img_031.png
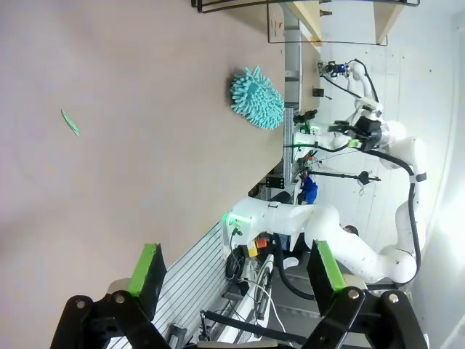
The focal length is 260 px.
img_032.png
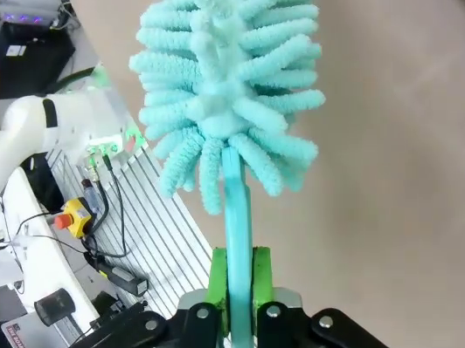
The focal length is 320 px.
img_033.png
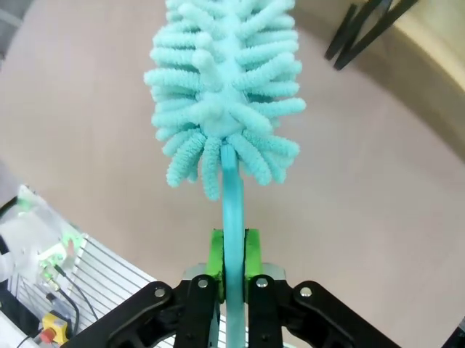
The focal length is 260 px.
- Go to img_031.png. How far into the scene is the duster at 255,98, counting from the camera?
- 0.555 m
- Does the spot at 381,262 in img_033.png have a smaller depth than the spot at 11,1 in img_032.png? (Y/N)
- Y
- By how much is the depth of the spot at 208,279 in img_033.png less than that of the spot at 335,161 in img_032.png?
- 0.241 m
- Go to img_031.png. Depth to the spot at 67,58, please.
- 0.212 m
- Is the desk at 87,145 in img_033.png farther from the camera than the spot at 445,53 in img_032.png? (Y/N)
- Y
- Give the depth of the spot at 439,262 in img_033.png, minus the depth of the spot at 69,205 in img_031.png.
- 0.124 m
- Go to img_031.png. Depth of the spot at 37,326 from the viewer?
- 0.194 m
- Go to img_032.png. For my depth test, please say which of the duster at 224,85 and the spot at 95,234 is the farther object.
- The spot at 95,234
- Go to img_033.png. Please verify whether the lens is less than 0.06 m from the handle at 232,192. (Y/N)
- N
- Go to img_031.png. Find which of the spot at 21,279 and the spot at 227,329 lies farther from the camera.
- The spot at 227,329
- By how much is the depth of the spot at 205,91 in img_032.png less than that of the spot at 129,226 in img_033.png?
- 0.286 m
